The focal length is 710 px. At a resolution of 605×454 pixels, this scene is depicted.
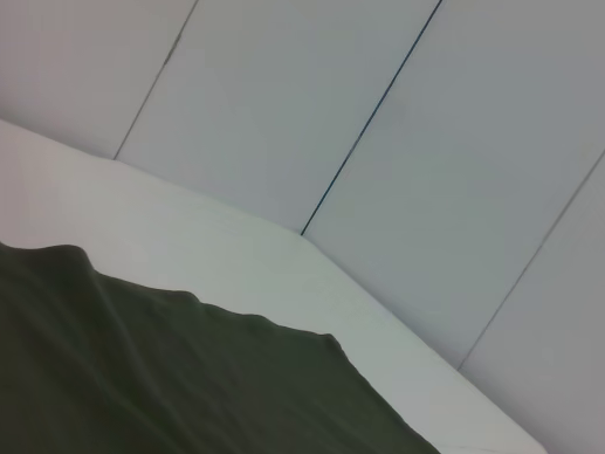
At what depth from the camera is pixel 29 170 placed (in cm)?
76.8

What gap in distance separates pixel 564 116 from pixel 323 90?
37.3 centimetres

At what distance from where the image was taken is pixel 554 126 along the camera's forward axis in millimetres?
1025

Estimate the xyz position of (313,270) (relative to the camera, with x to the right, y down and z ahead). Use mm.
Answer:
(16, 66, 1069)

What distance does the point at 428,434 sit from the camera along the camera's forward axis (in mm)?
688

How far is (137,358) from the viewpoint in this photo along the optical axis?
482 mm

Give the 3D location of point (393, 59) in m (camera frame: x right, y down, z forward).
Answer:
(0.154, -0.283, 1.209)

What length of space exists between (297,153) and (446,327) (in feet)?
1.236

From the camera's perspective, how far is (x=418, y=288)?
1.111 m

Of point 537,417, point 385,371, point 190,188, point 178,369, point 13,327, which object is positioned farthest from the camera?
point 190,188

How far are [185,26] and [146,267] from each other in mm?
433

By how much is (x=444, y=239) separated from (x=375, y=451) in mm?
580

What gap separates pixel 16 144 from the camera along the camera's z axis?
826 millimetres

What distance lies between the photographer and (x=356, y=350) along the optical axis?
81.5 centimetres

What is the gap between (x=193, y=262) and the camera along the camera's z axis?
782 mm

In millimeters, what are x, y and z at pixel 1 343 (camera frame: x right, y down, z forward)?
(-178, 69, 426)

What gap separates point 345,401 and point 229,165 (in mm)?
575

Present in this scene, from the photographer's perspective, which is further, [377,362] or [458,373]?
[458,373]

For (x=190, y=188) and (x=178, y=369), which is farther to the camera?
(x=190, y=188)

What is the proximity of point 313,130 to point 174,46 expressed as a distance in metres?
0.289

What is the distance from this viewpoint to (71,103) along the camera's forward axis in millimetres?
948

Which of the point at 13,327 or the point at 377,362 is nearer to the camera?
the point at 13,327

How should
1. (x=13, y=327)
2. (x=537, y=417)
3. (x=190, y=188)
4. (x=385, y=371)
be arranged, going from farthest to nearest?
(x=190, y=188) > (x=537, y=417) > (x=385, y=371) > (x=13, y=327)
